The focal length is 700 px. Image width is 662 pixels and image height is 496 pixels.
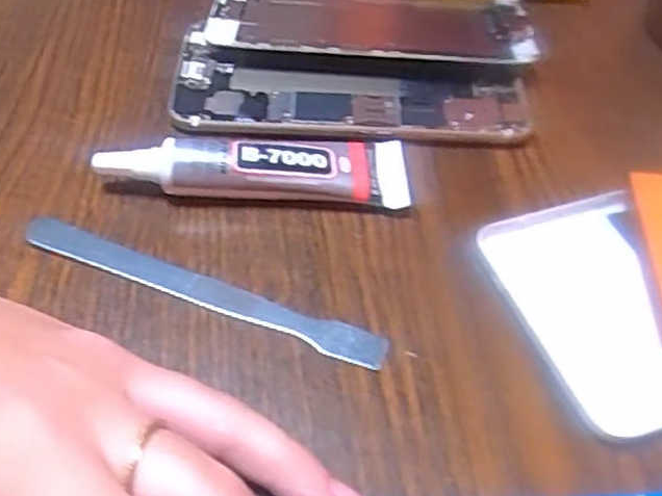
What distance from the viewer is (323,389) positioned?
198 mm

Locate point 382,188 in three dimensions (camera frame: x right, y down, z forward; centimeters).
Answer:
(1.7, -2.0, 24.1)

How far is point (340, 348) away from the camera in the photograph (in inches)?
8.08

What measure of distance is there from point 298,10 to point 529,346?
0.608 feet

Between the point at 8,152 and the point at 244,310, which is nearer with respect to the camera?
the point at 244,310

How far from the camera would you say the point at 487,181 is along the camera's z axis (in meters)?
0.26

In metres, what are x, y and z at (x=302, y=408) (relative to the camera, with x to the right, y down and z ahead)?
(-0.008, 0.044, 0.194)

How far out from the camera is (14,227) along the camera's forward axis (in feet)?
0.74

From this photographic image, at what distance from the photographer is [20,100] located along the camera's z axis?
26.7cm

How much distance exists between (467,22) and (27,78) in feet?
0.62

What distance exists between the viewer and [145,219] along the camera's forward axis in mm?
234

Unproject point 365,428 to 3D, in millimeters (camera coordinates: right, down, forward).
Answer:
(9, 49, 193)

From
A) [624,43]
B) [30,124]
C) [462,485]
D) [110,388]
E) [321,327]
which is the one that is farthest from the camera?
[624,43]

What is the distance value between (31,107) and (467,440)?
0.20m

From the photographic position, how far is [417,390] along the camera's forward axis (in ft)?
0.66

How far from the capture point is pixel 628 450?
193 mm

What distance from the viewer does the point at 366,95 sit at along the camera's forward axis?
0.908ft

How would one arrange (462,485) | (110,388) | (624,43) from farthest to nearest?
1. (624,43)
2. (462,485)
3. (110,388)

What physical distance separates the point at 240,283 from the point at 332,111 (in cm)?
8.3

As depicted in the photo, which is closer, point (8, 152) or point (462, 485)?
point (462, 485)

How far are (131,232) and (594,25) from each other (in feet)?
0.74

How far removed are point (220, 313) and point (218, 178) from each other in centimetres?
4.7

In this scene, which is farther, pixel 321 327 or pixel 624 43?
pixel 624 43
